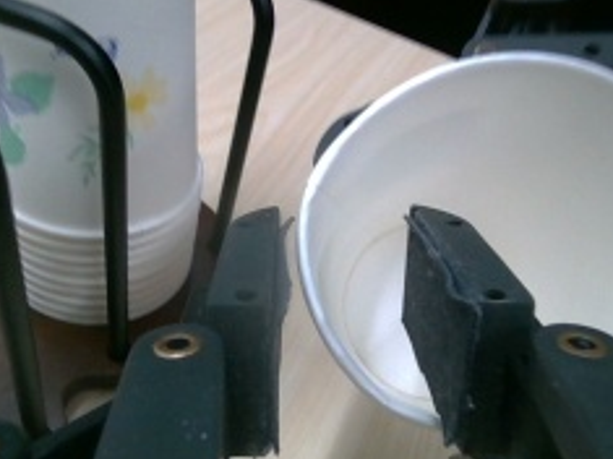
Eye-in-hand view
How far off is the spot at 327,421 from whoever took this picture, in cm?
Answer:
21.0 cm
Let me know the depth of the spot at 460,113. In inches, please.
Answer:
4.7 in
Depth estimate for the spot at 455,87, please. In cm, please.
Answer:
11.6 cm
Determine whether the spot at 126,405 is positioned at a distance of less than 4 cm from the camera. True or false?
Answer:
false
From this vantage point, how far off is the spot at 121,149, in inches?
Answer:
5.4 in
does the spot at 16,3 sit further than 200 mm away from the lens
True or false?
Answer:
false
